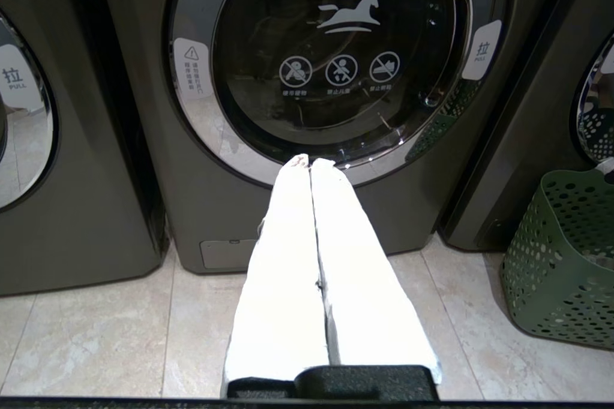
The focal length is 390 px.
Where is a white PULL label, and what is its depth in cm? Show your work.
Location: (191, 51)
Edges: (189, 39), (196, 99)
Apparent size = √((196 - 189)² + (99 - 39)²) = 60 px
Physical size ≈ 9.1 cm
Distance = focal length · physical size / apparent size = 390 · 9.1 / 60 = 59.1 cm
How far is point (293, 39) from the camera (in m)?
0.598
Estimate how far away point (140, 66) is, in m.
0.600
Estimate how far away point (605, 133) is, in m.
0.765
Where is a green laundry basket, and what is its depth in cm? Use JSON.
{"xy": [605, 297], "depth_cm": 73.0}
